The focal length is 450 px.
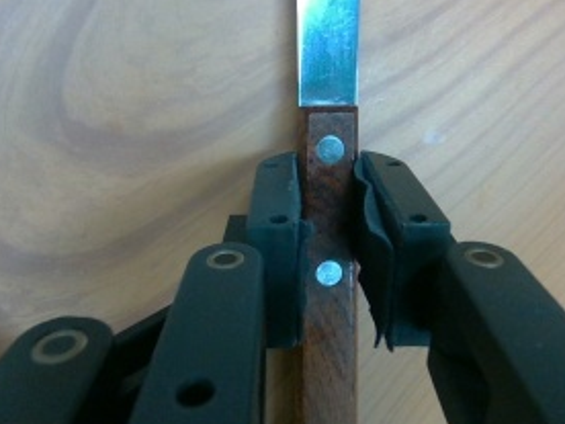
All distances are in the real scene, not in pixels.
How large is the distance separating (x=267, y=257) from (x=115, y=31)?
6.0 cm

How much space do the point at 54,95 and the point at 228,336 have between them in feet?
0.223

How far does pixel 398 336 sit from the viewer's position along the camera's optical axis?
81 mm

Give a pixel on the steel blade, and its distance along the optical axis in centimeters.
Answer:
[328,33], 9.3 centimeters

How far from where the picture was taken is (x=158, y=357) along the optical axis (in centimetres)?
5.5

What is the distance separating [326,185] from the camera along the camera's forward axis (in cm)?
9.4

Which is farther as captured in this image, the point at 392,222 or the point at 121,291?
the point at 121,291

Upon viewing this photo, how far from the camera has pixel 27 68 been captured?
9.2 cm

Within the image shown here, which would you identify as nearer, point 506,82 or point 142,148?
point 142,148

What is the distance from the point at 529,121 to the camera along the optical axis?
124mm

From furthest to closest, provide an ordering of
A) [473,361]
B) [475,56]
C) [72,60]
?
[475,56]
[72,60]
[473,361]

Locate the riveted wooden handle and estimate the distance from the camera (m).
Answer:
(330, 271), 0.094 m

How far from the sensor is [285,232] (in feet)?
0.247

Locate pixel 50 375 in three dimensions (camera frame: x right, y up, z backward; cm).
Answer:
(-2.9, -2.0, -5.6)

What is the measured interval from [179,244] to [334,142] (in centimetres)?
4.3

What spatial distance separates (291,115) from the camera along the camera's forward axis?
0.100 metres

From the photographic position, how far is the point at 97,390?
5.6 centimetres

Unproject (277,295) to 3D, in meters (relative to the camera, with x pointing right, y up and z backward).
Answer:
(-0.001, -0.015, -0.079)

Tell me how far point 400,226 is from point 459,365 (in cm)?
2.4
